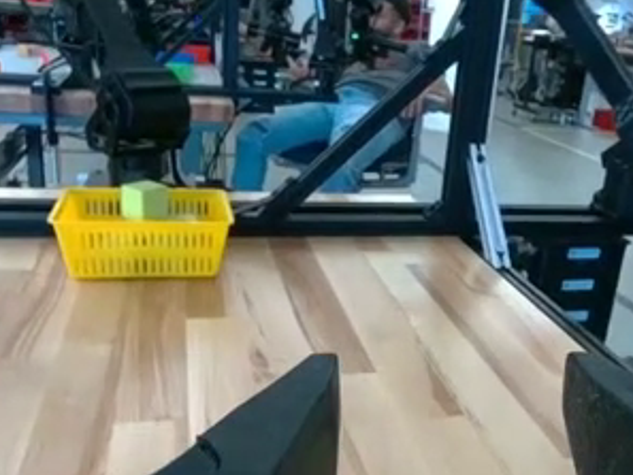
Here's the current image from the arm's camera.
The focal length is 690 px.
### Camera distance of the yellow-green block at (145, 201)? Answer in a sentence.
The distance from the camera to the yellow-green block at (145, 201) comes out to 654 millimeters.

### How far are the spot at (96, 405) and the yellow-green block at (145, 201) from each other? Answer in a sentence.
The distance separating the spot at (96, 405) and the yellow-green block at (145, 201) is roughly 250 millimeters.

### The spot at (96, 405) — depth? Answer in a sentence.
The image puts the spot at (96, 405) at a depth of 447 millimeters.

### Let me check the distance from the spot at (150, 37) to the spot at (414, 312). Answer in a sentence.
Measured point to point, the spot at (150, 37) and the spot at (414, 312) are 413 millimeters apart.

### Given the spot at (610, 356) and the spot at (150, 37), return the one closer to the camera. Answer in a sentence.
Comparing the spot at (610, 356) and the spot at (150, 37), the smaller distance from the camera belongs to the spot at (610, 356).

